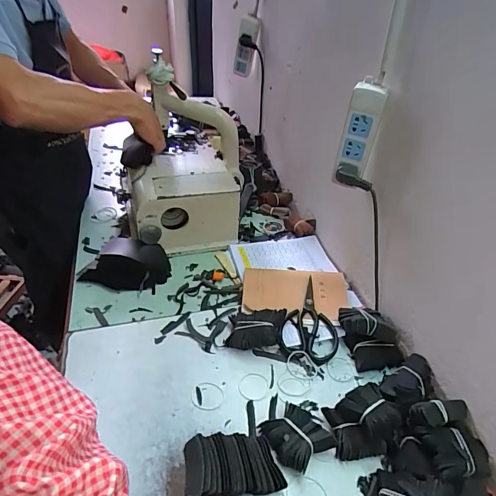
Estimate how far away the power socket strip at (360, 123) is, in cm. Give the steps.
Edge pixels: (373, 77), (343, 184)
True size across the view ≈ 18.2 cm
Size in the image = sqrt((373 - 343)^2 + (184 - 77)^2) = 111 px
Focal length ≈ 380 px
Distance from the camera = focal length * true size / size in the image = 380 * 18.2 / 111 = 62.3 cm
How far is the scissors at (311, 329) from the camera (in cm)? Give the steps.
Edge pixels: (310, 276), (310, 360)
True size across the view ≈ 15.4 cm
Size in the image = 360 - 276 = 84 px
Distance from the camera = focal length * true size / size in the image = 380 * 15.4 / 84 = 69.7 cm
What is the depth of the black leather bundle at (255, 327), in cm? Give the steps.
Edge pixels: (229, 319), (286, 313)
True size across the view ≈ 10.0 cm
Size in the image = sqrt((286 - 229)^2 + (319 - 313)^2) = 57 px
Distance from the camera = focal length * true size / size in the image = 380 * 10.0 / 57 = 66.7 cm
